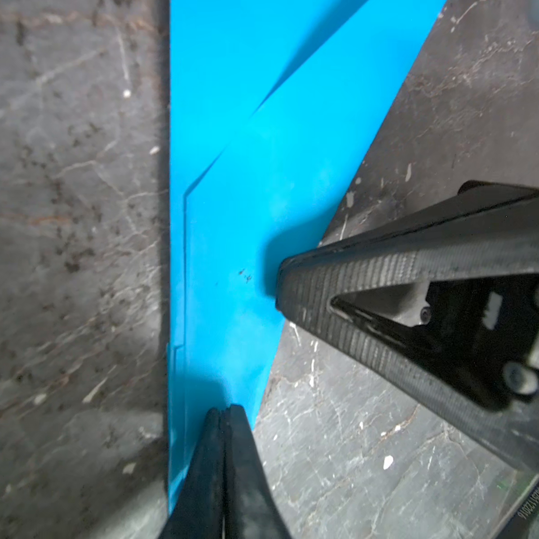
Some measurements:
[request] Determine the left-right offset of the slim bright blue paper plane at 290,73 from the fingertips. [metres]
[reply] 0.021 metres to the right or so.
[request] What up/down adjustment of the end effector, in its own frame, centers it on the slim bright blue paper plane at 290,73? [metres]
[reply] It's 0.093 metres up.
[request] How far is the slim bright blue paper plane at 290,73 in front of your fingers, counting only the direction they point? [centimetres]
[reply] About 4.3 centimetres along the axis.
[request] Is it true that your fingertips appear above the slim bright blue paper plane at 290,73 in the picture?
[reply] No.
